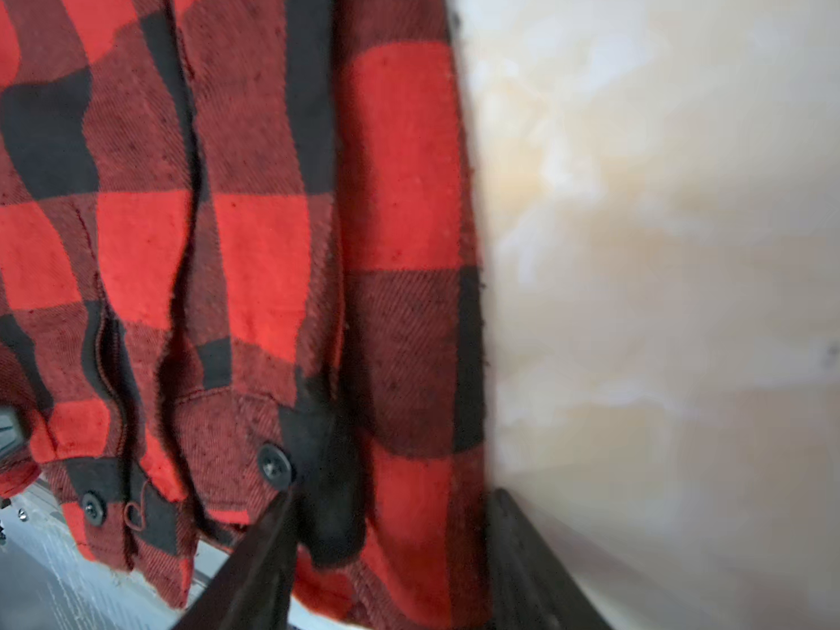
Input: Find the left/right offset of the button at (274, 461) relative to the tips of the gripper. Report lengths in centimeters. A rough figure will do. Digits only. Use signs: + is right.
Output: -3
